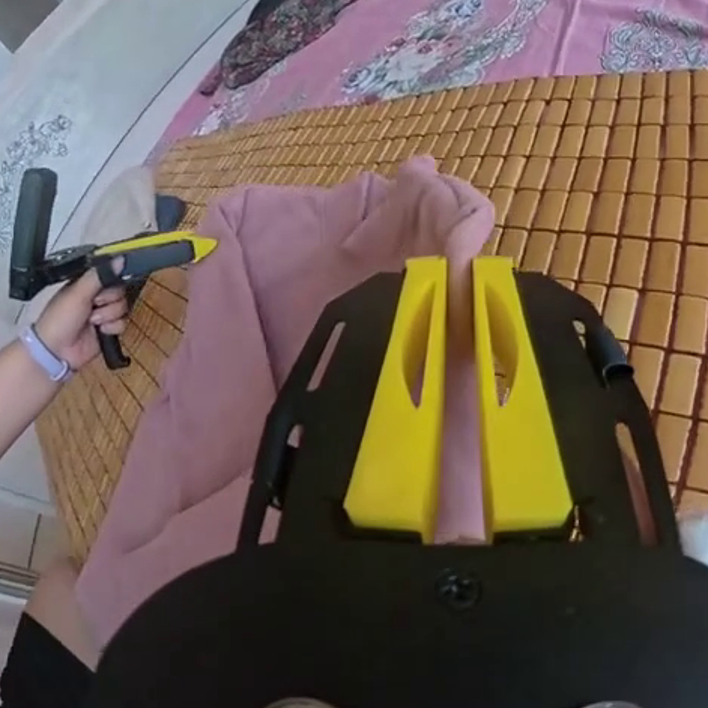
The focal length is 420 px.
how far away is the spot at (514, 101) from the camera in this shot
(Unit: cm) Tell me briefly. -> Depth: 36.9cm.
Distance from the spot at (514, 101) to the spot at (146, 21) in cm? Tell me briefly. -> That's roughly 134.0cm.
Find out if the spot at (146, 21) is farther than 60cm from the camera -> yes
Work out whether the spot at (323, 30) or the spot at (669, 11) is the more distant one. Tell me briefly. -> The farther one is the spot at (323, 30).
What's the camera's distance to the spot at (199, 9) in cm? Tell me briefly. -> The camera is 110.1cm from the spot at (199, 9).
how far is the spot at (323, 30) from the spot at (199, 9) in real life
(Unit: cm) Tell me briefly. -> My estimate is 66.8cm.
